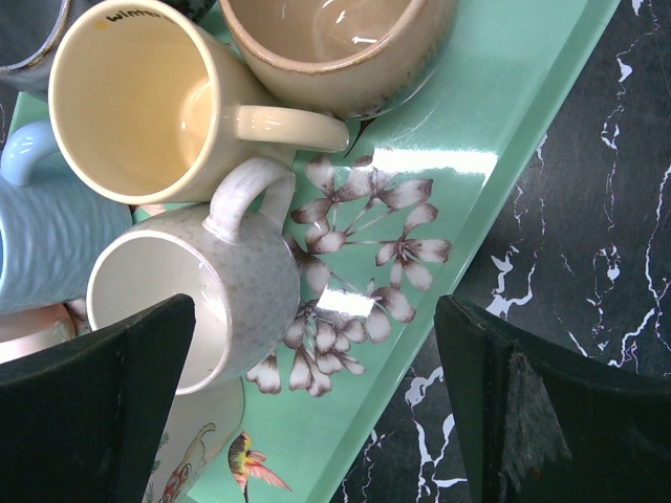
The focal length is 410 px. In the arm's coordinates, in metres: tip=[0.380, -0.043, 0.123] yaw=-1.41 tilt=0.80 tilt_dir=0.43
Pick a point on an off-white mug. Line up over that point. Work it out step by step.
Off-white mug: pixel (210, 304)
Where the gripper would land: (363, 264)
Offset right in the picture ≈ -0.098 m
Offset up in the picture ≈ -0.029 m
Picture right, in the arm's axes = (cos(yaw), sin(yaw)) = (cos(-1.41), sin(-1.41)) = (0.160, -0.987)
Picture up, in the arm's axes = (-sin(yaw), cos(yaw)) = (0.987, 0.160)
Move = offset right * picture right + offset up * picture up = -0.098 * (0.160, -0.987) + (-0.029) * (0.987, 0.160) = (-0.044, 0.092) m
Goal = tip + move = (0.380, -0.043) + (-0.044, 0.092) = (0.336, 0.049) m
Length of the move = sqrt((-0.044)^2 + 0.092^2) = 0.102 m
Lined up to begin with (within 0.02 m)? 0.102 >= 0.02, so no
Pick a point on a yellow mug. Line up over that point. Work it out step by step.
Yellow mug: pixel (136, 105)
Where the gripper would land: (363, 264)
Offset right in the picture ≈ -0.110 m
Offset up in the picture ≈ 0.086 m
Picture right, in the arm's axes = (cos(yaw), sin(yaw)) = (cos(-1.41), sin(-1.41)) = (0.160, -0.987)
Picture up, in the arm's axes = (-sin(yaw), cos(yaw)) = (0.987, 0.160)
Move = offset right * picture right + offset up * picture up = -0.110 * (0.160, -0.987) + 0.086 * (0.987, 0.160) = (0.067, 0.122) m
Goal = tip + move = (0.380, -0.043) + (0.067, 0.122) = (0.447, 0.079) m
Length of the move = sqrt(0.067^2 + 0.122^2) = 0.139 m
Lined up to begin with (within 0.02 m)? 0.139 >= 0.02, so no
